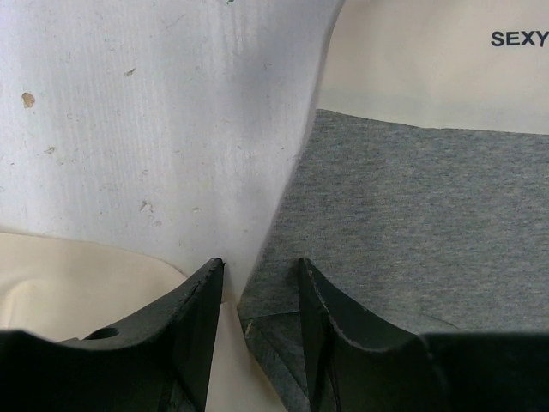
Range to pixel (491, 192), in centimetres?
about 14.9 cm
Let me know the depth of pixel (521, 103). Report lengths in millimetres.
about 146 mm
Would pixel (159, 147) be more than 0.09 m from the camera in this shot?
yep
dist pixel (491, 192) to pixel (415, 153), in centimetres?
about 3.9 cm
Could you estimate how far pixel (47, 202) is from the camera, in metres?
about 0.149 m
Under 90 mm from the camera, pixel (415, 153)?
nope
